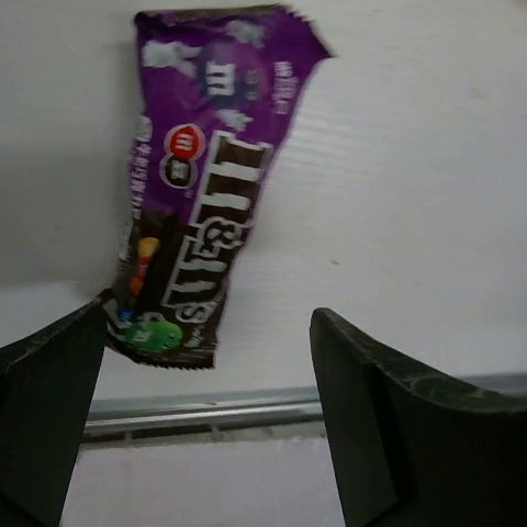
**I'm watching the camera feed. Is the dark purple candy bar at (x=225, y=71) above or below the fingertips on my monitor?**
Above.

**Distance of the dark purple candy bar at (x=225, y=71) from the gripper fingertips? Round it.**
8 cm.

